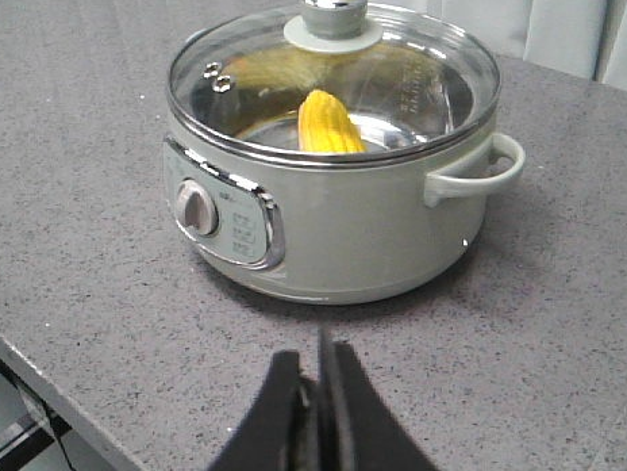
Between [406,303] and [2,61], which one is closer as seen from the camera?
[406,303]

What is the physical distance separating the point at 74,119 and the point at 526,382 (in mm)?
516

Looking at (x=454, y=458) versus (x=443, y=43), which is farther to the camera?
(x=443, y=43)

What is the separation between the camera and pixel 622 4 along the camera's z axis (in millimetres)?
701

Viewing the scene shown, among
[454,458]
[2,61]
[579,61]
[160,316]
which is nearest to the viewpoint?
[454,458]

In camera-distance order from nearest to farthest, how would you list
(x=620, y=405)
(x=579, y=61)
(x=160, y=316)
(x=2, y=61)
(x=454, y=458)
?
1. (x=454, y=458)
2. (x=620, y=405)
3. (x=160, y=316)
4. (x=579, y=61)
5. (x=2, y=61)

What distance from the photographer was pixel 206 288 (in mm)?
503

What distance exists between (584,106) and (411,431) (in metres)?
0.46

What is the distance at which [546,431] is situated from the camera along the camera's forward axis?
0.41 meters

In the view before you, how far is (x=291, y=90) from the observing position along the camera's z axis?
55.8cm

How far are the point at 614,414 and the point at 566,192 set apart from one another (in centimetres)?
23.4

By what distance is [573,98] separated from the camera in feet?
2.38

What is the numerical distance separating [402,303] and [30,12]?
727 mm

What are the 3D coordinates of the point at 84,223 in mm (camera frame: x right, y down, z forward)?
(-194, -10, 563)

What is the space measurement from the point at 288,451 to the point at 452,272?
0.45 m

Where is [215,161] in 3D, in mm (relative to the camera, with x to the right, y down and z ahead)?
(-62, -47, 418)

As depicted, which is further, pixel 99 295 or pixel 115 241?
pixel 115 241

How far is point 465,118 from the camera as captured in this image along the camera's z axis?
0.45 metres

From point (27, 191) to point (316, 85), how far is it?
0.913 ft

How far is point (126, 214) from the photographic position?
0.57m

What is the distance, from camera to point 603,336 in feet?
1.53

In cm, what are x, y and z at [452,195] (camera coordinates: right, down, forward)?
(8.4, -2.4, 40.7)

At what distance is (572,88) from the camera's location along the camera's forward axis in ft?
2.43
